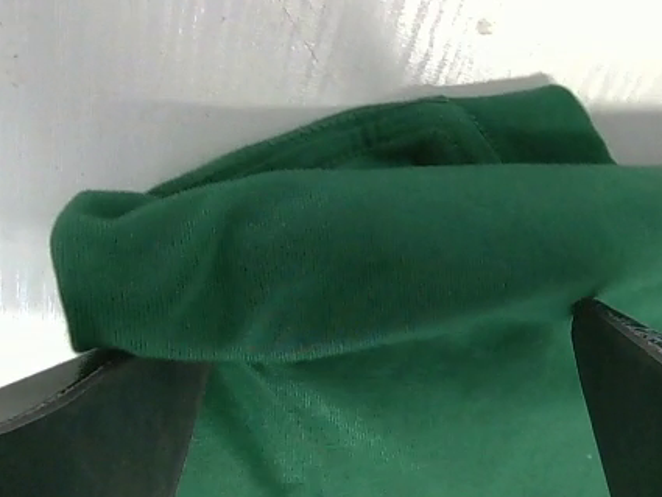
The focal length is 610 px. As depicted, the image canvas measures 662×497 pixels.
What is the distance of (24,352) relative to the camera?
0.534 ft

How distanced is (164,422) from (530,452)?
115mm

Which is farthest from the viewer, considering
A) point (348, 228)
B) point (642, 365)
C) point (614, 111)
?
point (614, 111)

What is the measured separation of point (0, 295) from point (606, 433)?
14.0 cm

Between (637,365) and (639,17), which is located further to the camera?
(639,17)

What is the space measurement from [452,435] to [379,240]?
0.265 ft

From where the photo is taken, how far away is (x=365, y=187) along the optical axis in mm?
128

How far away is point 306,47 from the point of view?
135mm

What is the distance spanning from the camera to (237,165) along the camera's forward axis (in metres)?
0.141

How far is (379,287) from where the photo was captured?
4.89 inches

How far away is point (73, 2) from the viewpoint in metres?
0.123

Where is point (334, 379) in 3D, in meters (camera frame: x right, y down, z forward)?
(0.001, 0.033, 0.159)

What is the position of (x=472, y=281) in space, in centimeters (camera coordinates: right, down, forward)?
(2.9, 0.7, 12.8)

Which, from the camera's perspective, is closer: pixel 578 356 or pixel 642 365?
pixel 642 365

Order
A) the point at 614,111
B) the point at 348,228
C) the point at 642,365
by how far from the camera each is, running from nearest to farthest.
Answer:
the point at 642,365 < the point at 348,228 < the point at 614,111

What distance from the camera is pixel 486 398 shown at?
0.564 ft

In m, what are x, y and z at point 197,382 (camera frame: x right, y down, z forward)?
(-0.030, 0.030, 0.145)

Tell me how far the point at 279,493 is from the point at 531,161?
11.4 centimetres

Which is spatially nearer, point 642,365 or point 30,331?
point 642,365

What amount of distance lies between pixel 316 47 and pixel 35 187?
68 mm

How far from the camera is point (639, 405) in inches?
4.15

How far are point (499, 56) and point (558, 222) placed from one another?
1.68 inches

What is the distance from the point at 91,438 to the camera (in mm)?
98
